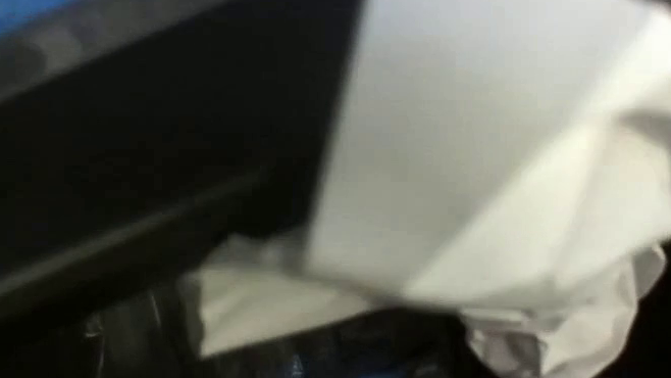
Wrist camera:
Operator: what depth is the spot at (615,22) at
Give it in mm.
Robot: About 72 millimetres
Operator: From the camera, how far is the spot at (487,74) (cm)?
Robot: About 7.5 centimetres
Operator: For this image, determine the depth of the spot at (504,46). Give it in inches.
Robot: About 2.9 inches
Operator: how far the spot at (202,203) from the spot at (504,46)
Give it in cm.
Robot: About 3.3 centimetres
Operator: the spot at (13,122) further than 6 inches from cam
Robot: Nope
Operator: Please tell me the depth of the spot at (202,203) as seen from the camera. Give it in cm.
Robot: About 7.3 centimetres
